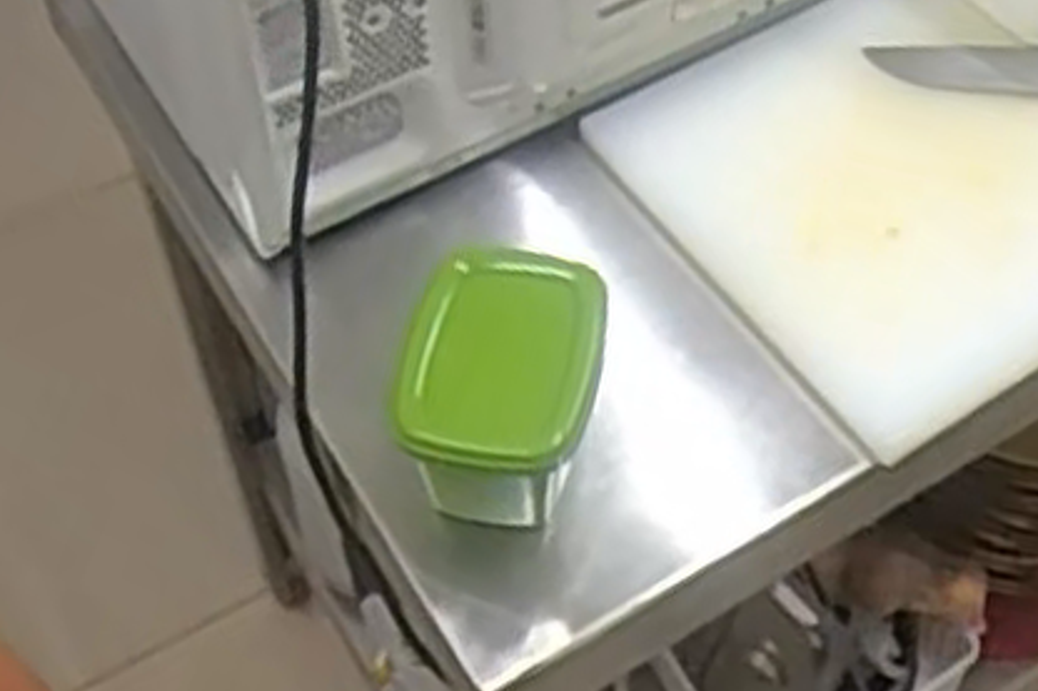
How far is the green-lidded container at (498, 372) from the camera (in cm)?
80.5
